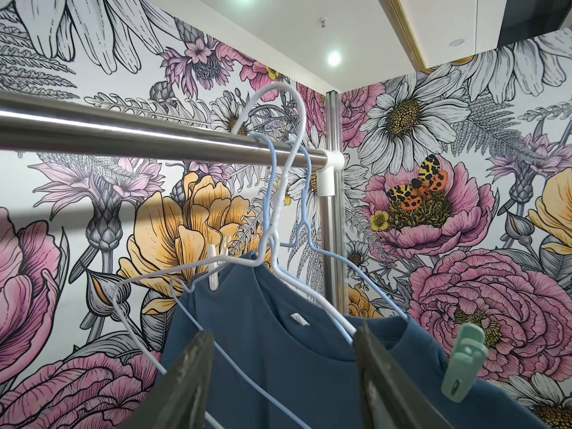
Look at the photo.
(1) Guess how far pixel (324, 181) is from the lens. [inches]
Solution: Roughly 12.4 in from the viewpoint.
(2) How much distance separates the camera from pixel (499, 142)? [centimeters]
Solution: 55.6 cm, roughly.
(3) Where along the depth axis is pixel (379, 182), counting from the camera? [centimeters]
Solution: Depth: 72.8 cm.
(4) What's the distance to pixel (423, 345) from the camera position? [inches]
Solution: Somewhere near 7.3 in.
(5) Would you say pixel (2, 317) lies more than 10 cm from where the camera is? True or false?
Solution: True
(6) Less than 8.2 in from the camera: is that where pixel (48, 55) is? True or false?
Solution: False
